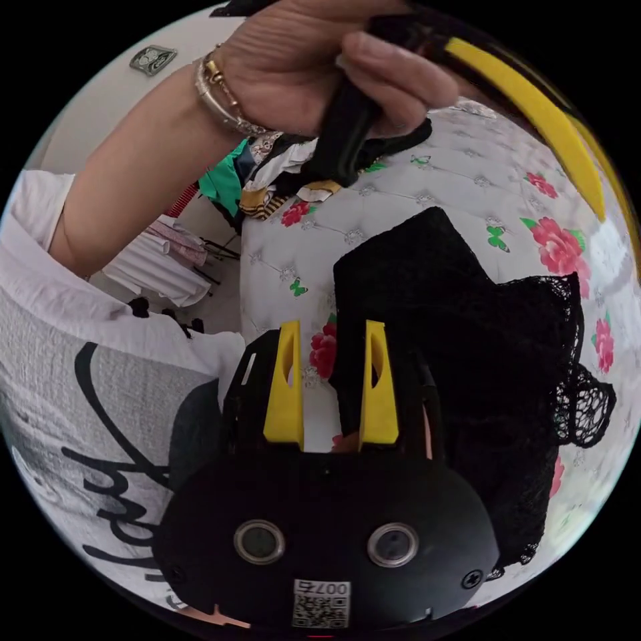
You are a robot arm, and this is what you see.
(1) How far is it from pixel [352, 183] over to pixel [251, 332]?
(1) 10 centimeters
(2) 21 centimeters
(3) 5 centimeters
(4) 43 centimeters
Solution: (4)
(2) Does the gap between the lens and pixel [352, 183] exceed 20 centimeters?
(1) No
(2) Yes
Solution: (2)
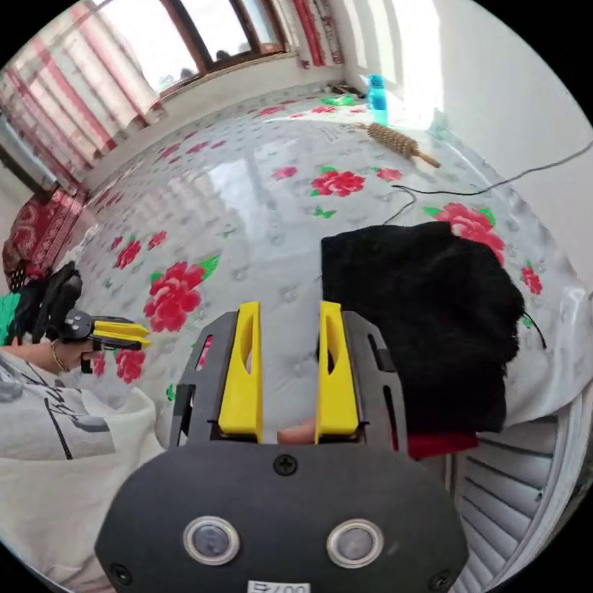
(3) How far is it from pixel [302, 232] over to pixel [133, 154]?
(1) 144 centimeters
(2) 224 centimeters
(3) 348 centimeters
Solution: (2)
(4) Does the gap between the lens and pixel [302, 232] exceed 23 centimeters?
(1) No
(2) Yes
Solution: (2)
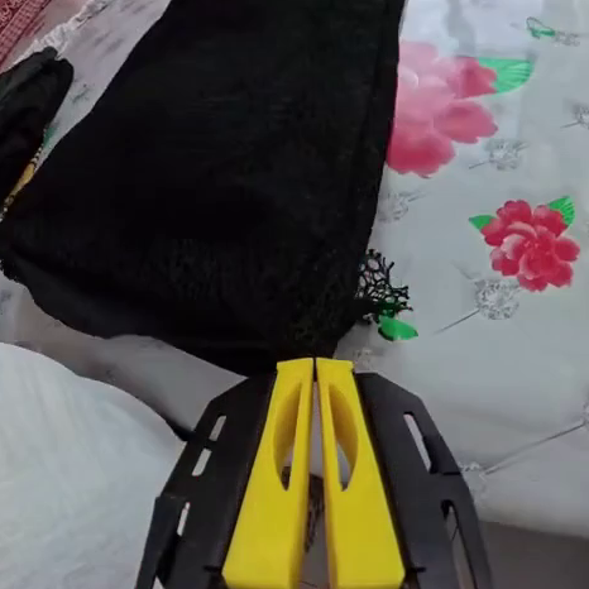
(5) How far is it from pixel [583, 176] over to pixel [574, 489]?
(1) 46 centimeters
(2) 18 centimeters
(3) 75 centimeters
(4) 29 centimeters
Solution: (4)
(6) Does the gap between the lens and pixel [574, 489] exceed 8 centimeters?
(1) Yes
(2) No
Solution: (1)
